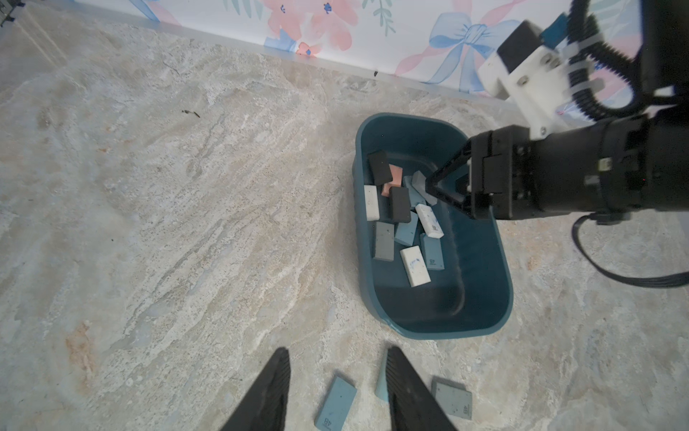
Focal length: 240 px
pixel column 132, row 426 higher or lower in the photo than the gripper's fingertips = lower
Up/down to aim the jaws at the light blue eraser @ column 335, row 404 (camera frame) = down
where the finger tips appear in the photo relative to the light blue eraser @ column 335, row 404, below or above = above
